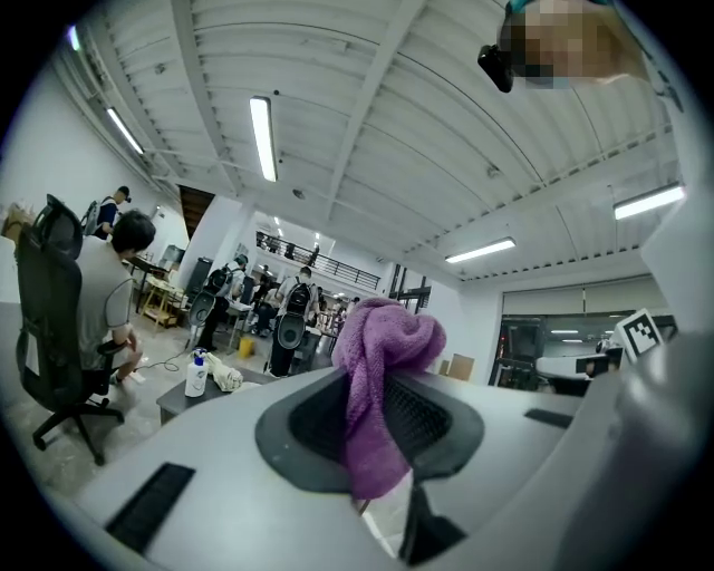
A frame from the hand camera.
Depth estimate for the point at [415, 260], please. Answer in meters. 3.627 meters
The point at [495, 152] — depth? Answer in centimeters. 102.4 centimeters
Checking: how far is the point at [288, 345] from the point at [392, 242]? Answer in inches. 103.8 inches
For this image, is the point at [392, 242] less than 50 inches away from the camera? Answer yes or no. no
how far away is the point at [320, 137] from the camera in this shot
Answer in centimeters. 145.7 centimeters
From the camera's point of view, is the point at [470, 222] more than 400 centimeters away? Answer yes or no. no
